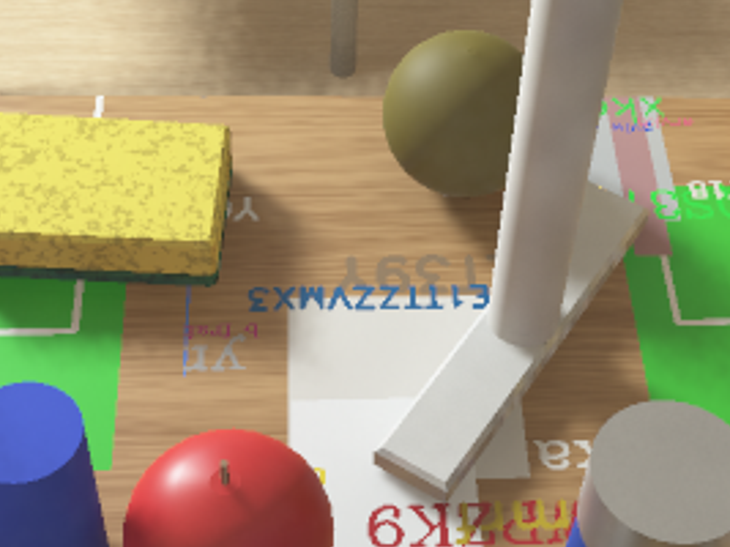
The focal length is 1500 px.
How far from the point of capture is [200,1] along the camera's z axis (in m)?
1.70

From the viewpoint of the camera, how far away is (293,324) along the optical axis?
575mm

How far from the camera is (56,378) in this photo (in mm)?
556

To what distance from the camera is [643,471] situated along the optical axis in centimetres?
26.2

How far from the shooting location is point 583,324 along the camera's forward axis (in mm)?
578
